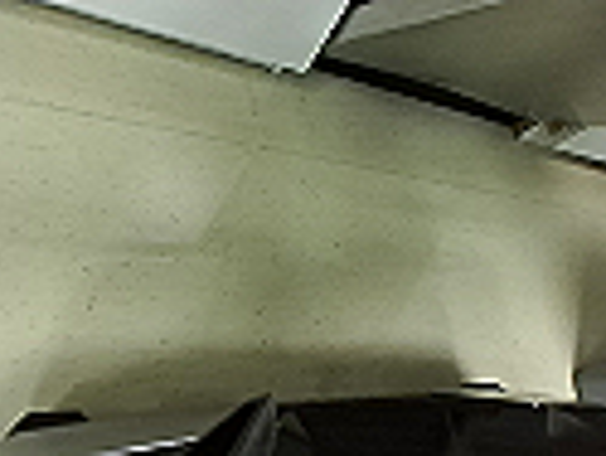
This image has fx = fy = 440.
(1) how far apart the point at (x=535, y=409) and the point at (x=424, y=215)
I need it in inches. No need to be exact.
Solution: 19
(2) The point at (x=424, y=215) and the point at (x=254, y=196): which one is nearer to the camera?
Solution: point at (x=254, y=196)
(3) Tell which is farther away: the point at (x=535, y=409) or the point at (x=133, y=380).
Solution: point at (x=133, y=380)
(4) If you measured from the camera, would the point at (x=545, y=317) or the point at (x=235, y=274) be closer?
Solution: point at (x=235, y=274)
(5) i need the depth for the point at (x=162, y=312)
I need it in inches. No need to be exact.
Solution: 25
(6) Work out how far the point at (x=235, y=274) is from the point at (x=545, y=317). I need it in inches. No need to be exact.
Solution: 27
